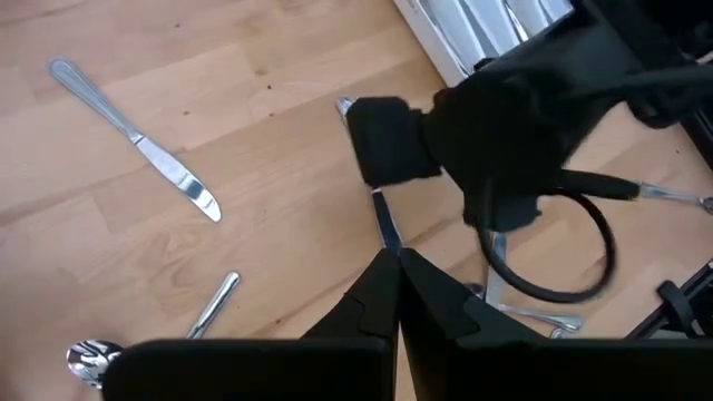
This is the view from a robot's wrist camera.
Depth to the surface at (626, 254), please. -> About 45.7 cm.
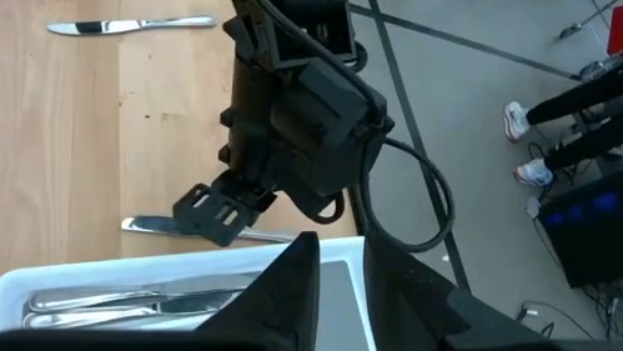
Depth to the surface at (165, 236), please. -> About 43.0 cm.
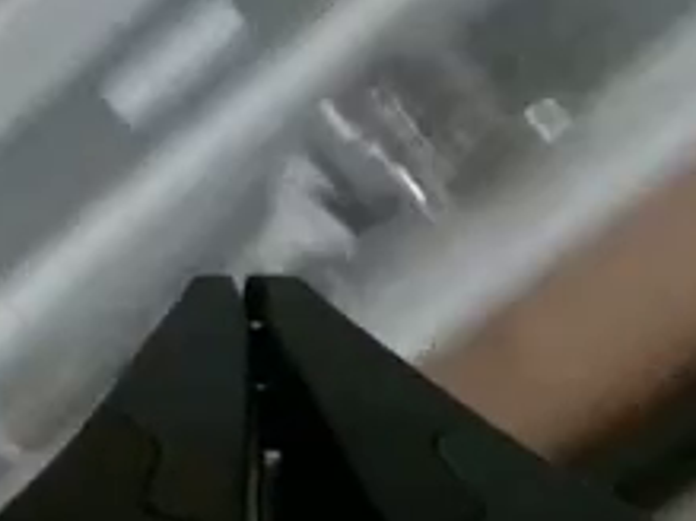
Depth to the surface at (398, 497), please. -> About 6.7 cm.
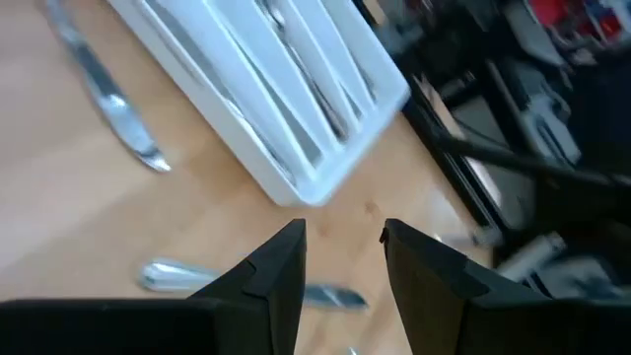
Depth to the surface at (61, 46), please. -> About 22.6 cm.
